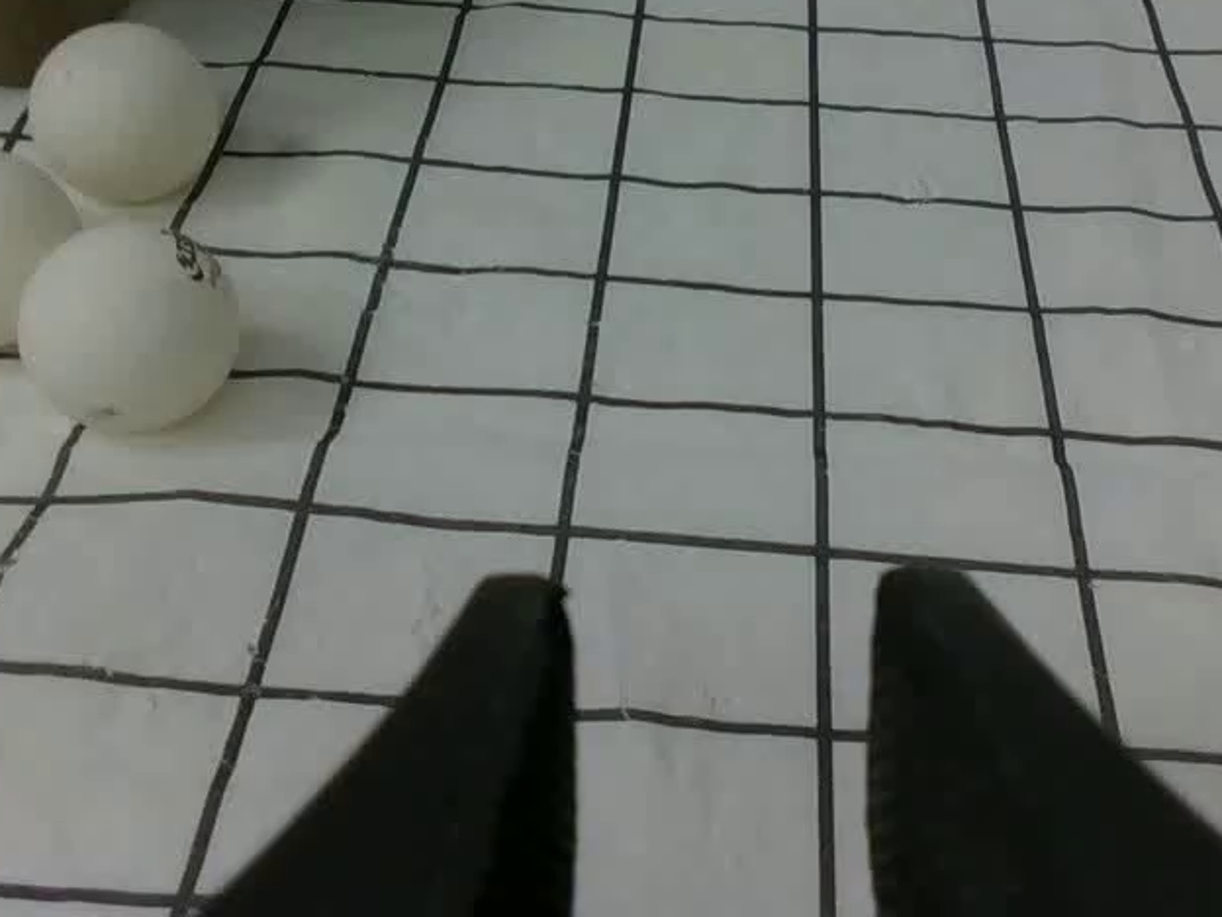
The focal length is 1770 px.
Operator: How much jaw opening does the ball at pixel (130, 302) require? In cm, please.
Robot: 3.9 centimeters
